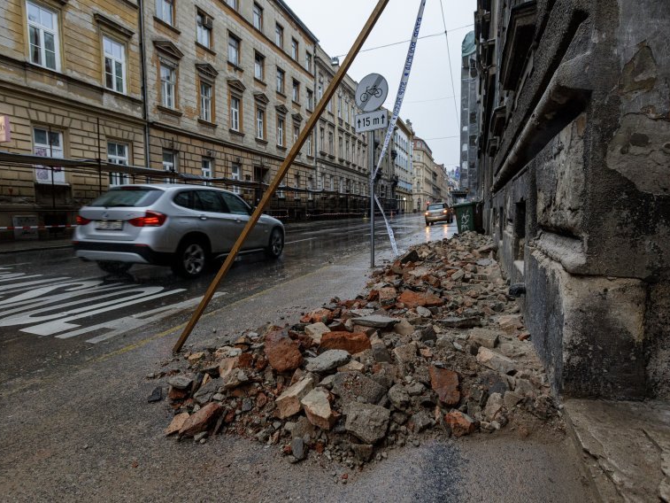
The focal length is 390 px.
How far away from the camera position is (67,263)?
809 cm

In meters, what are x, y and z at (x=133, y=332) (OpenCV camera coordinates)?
(-1.87, 0.75, 3.63)

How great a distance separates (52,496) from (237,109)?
25806 mm

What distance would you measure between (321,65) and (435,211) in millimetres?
19470

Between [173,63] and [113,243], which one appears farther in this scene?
[173,63]

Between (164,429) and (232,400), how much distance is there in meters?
0.36

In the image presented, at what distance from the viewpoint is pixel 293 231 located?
64.6ft

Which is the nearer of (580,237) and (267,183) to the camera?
(580,237)

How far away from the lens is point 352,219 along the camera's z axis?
38.7 m

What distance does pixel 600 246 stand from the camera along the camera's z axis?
5.29 ft

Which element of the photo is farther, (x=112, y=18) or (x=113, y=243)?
(x=112, y=18)

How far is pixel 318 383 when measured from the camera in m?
2.16

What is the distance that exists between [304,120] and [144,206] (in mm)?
30009

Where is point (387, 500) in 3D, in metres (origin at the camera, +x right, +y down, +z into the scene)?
(0.20, 0.95, 1.50)

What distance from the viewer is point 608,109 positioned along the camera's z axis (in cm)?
158

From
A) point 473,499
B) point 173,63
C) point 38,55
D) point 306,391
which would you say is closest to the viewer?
point 473,499

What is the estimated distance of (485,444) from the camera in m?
1.76

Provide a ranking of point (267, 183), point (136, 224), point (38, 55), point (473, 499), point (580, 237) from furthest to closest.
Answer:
point (267, 183), point (38, 55), point (136, 224), point (580, 237), point (473, 499)

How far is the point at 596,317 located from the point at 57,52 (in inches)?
728

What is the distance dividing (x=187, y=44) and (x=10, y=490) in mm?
22824

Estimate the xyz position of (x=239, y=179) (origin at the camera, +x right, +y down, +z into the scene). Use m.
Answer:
(-6.03, -4.55, 24.79)

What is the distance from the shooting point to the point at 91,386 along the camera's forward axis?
255 centimetres

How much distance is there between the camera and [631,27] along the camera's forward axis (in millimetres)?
1537
